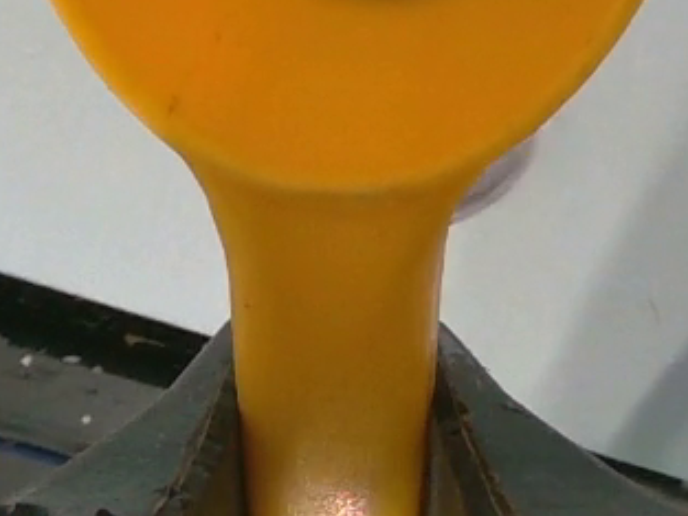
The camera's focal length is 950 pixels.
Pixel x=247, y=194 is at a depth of 99 mm.
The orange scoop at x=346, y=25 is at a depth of 96 mm.
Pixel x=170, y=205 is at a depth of 340 mm.
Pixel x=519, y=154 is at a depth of 321 mm.
